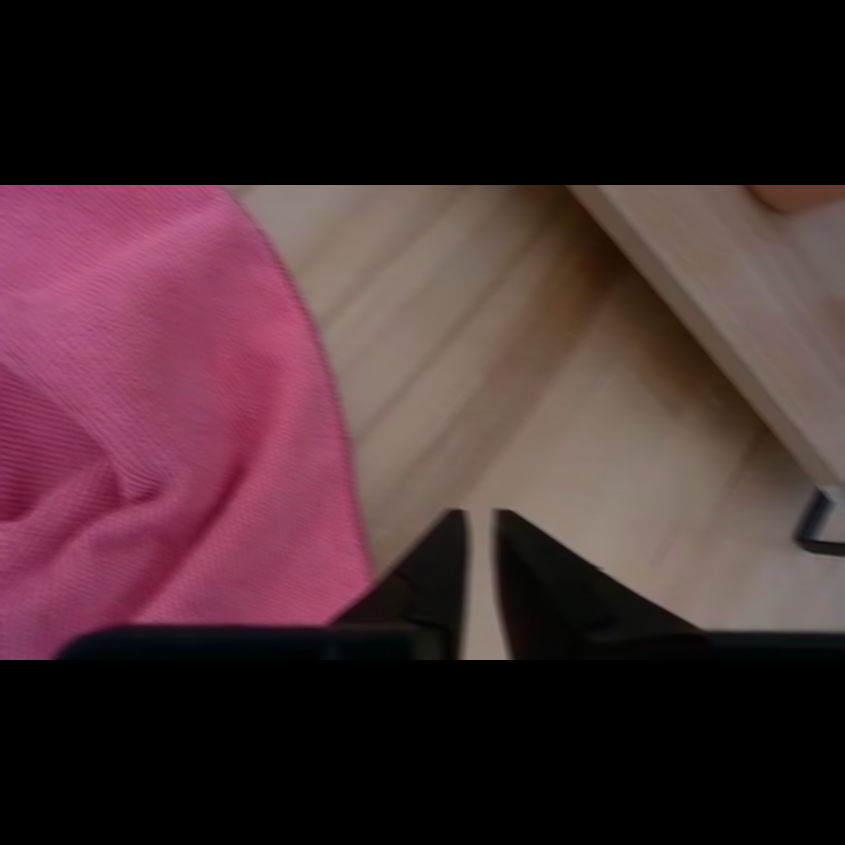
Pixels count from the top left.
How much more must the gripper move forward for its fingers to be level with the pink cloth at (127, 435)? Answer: 3.1 cm
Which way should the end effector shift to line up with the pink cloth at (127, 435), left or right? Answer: left
